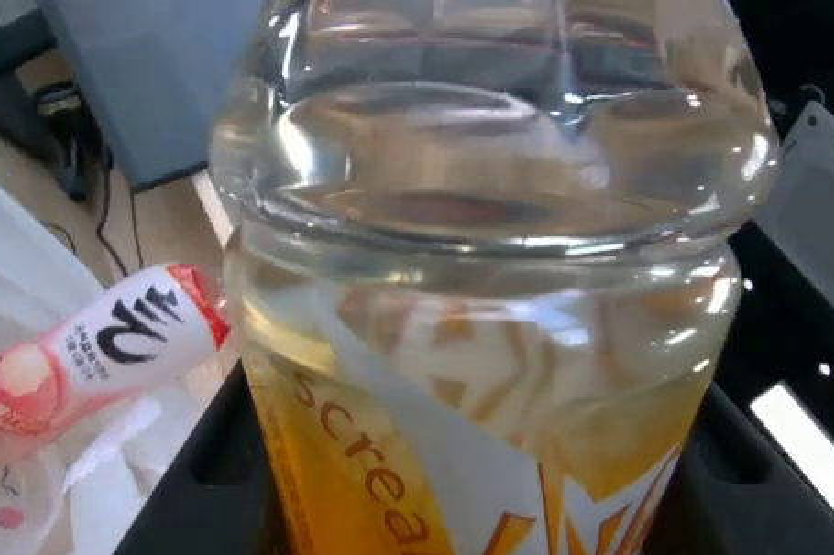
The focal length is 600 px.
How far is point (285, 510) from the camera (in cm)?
8.4
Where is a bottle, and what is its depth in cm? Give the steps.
Pixel: (4, 402)
Endpoints: (52, 330), (93, 410)
Size in the image = sqrt((93 - 52)**2 + (410 - 330)**2) = 90 px
Physical size ~ 5.1 cm
Depth = focal length * physical size / size in the image = 600 * 5.1 / 90 = 34.0 cm
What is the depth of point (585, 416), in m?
0.070
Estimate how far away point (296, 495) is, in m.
0.080
